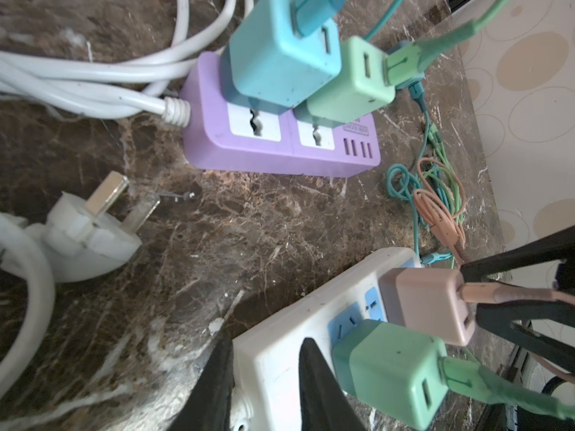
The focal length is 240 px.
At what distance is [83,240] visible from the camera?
0.08 m

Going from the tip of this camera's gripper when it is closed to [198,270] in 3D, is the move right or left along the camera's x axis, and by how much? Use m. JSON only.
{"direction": "left", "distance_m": 0.040}

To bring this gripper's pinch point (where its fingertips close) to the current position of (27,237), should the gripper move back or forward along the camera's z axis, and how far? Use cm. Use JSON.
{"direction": "back", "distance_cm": 2.3}

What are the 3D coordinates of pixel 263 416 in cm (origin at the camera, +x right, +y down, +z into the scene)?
(-1.2, 8.9, 11.3)

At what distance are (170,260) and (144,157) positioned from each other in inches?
2.07

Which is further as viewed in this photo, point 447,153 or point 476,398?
point 447,153

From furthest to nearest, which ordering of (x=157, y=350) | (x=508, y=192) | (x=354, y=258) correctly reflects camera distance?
(x=508, y=192), (x=354, y=258), (x=157, y=350)

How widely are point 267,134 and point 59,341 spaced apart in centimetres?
13.0

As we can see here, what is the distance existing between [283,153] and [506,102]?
2.336 feet

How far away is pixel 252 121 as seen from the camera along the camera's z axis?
0.452 ft

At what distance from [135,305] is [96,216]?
4.7 cm

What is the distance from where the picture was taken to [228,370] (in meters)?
0.08

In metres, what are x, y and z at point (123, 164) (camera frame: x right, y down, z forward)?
(-0.082, -0.024, 0.113)

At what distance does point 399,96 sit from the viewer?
340 mm

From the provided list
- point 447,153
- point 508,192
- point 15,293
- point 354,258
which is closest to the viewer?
point 15,293

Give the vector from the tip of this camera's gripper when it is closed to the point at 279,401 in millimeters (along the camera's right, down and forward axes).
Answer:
(6, 33, 23)

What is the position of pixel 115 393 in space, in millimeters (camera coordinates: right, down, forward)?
(-75, 73, 98)

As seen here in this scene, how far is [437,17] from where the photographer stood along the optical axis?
0.51 m

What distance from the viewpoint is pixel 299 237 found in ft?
0.60

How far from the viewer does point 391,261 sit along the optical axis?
0.680 feet

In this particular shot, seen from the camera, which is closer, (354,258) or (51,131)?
(51,131)

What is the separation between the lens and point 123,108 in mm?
109

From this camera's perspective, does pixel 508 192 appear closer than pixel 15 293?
No

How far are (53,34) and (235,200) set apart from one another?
0.11 meters

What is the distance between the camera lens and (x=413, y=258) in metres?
0.23

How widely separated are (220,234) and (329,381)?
3.69 inches

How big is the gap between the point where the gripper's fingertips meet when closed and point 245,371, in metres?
0.03
